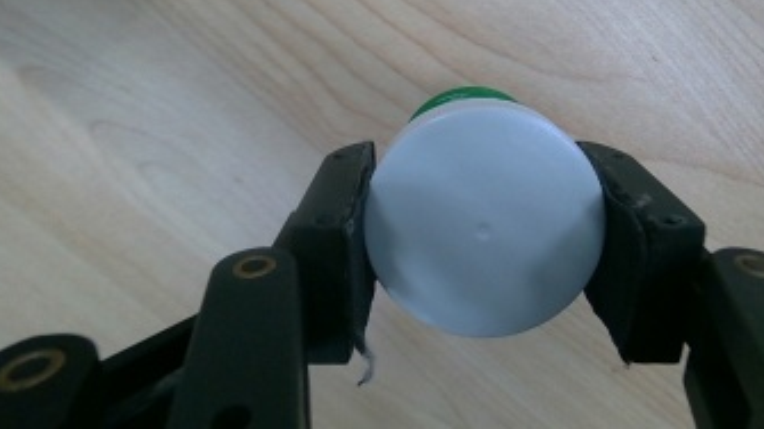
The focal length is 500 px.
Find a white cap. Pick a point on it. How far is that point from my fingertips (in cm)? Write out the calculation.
Where the fingertips would meet: at (473, 183), depth ≈ 11.2 cm
White cap: at (484, 206), depth ≈ 7.7 cm
Ahead = object depth − fingertip depth = 7.7 − 11.2 = -3.5 cm
Right of the fingertips ≈ -0.1 cm
Down from the fingertips ≈ 0.2 cm
Total distance = √(ahead² + right² + down²) = √((-3.5)² + (-0.1)² + 0.2²) = 3.5 cm
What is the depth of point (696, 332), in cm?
7.0
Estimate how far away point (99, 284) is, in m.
0.18
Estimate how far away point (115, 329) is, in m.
0.19
